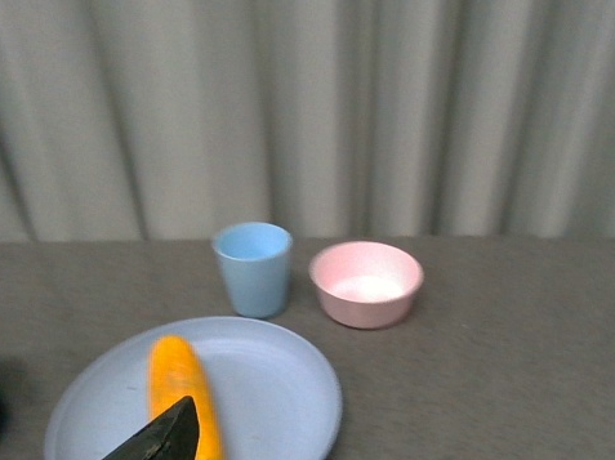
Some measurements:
To push the corn seen at (x=174, y=369) off the farther of the photo's left and right edges, which side of it do I poke, right or left?
Answer: left
Which side should I shove the corn seen at (x=174, y=369) from, left or right, so it slides out of the frame across the closer side edge?
Answer: right
